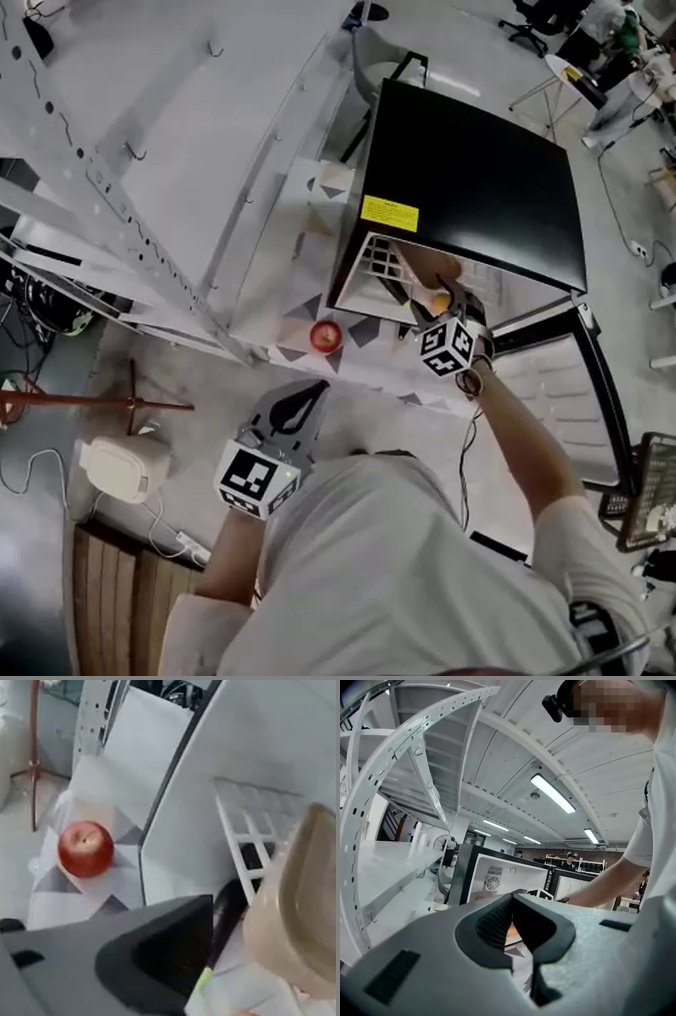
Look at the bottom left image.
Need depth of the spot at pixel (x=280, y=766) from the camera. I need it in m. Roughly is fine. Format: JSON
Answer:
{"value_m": 0.20}
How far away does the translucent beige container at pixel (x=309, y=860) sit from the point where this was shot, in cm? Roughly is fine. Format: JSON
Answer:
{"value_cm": 12}
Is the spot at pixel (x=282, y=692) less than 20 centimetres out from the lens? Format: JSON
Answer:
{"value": true}
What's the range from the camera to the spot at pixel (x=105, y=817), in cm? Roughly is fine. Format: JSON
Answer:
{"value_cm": 43}
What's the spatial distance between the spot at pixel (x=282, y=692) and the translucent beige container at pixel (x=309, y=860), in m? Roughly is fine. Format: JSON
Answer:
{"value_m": 0.14}
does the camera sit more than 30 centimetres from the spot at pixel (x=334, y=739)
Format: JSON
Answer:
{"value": false}
